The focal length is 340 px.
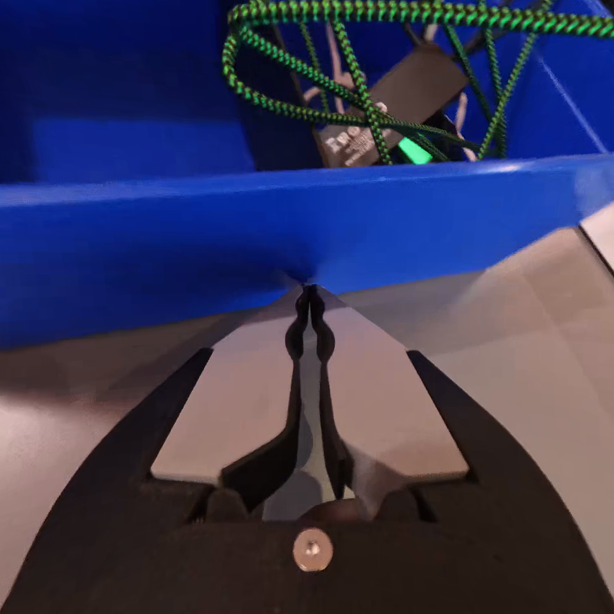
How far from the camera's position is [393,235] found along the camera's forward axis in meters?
0.121

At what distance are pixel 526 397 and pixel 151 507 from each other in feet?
0.644

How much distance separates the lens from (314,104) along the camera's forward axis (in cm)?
21.0

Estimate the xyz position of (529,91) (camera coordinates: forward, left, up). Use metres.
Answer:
(0.176, -0.116, 0.111)

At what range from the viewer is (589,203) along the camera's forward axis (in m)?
0.137

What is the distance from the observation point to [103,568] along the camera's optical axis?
5.0 centimetres

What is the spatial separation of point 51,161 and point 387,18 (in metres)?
0.172

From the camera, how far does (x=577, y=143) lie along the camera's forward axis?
159 mm

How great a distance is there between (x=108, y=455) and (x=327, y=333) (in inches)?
2.54

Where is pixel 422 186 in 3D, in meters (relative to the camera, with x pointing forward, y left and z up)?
(0.092, -0.032, 0.032)

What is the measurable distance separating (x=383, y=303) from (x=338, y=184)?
115 millimetres

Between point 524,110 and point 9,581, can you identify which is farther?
point 524,110

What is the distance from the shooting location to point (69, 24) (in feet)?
0.659

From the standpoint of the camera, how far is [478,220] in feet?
0.415

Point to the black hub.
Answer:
[387, 109]

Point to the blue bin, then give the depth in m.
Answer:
(170, 230), 0.088 m

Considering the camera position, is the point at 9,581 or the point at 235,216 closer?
the point at 235,216

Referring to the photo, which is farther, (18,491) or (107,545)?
(18,491)

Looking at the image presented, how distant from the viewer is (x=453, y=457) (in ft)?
0.216
